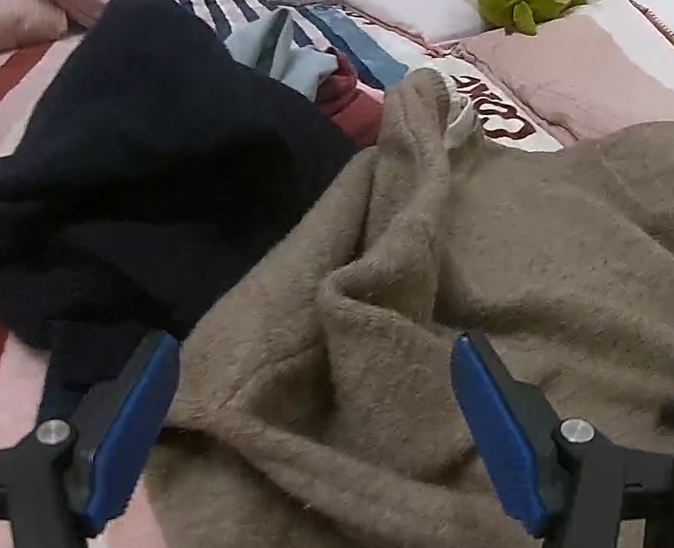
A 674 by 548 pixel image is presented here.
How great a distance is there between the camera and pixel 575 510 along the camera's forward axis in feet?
0.198

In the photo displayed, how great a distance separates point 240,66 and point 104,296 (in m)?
0.153

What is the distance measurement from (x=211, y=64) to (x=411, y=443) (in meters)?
0.221

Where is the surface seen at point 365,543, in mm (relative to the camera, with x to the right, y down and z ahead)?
(13, 114, 174)

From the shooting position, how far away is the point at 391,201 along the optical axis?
23.4cm

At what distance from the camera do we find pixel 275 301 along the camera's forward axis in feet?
0.651

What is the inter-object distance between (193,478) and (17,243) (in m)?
0.170

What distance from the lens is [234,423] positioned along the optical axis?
0.170 meters

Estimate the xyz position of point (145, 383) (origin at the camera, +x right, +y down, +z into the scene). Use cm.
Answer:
(-4.0, 2.4, 9.1)

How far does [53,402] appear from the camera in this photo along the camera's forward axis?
21.3 cm

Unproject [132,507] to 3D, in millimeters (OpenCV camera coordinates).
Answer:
(-94, 114, 187)

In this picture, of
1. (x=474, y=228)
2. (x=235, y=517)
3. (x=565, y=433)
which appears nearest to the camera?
(x=565, y=433)

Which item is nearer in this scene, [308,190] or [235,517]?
[235,517]

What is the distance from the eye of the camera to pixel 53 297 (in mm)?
228

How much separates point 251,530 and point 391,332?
0.099 m

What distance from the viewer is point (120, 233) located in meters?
0.228

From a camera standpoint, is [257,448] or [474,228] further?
[474,228]

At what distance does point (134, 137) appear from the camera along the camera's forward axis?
21.6cm

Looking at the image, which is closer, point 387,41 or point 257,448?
point 257,448

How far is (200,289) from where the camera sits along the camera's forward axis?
0.230 m

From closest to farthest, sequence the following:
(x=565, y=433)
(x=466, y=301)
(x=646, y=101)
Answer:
(x=565, y=433) < (x=466, y=301) < (x=646, y=101)

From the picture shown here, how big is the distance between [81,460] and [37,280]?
0.684ft

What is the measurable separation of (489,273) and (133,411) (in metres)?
0.281
